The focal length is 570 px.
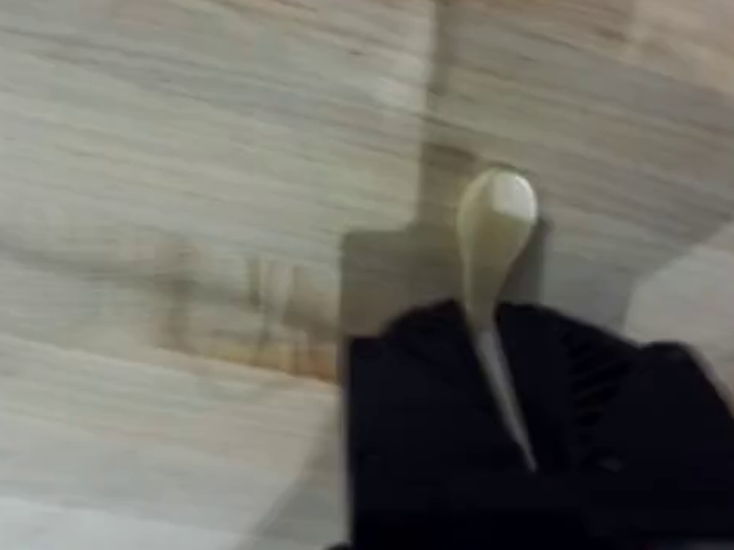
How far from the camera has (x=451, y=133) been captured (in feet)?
0.585

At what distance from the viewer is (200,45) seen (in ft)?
0.530

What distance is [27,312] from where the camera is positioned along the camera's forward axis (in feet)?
0.642

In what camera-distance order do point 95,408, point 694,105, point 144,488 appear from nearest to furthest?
point 694,105 → point 95,408 → point 144,488

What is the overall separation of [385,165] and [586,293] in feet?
0.292

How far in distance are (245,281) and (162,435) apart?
0.079 m

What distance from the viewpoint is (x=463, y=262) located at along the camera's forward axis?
20.2 cm

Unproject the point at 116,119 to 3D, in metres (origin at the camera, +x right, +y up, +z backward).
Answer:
(-0.076, 0.047, -0.169)

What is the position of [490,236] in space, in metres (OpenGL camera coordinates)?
(0.042, 0.013, -0.198)

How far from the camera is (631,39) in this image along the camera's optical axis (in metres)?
0.169

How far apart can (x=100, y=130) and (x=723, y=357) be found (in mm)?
240

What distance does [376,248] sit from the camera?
19.4cm

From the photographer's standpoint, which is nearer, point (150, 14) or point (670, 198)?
point (150, 14)

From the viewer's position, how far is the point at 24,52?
0.521ft

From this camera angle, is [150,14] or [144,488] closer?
[150,14]

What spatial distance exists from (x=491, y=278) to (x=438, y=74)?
0.073 metres

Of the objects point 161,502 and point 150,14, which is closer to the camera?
point 150,14

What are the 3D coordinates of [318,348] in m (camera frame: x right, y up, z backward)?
(-0.018, -0.027, -0.211)

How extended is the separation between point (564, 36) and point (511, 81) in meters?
0.019

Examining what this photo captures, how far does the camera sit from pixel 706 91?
0.178 m

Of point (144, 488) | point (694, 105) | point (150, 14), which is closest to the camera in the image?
point (150, 14)

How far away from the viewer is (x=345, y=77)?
16.8 cm
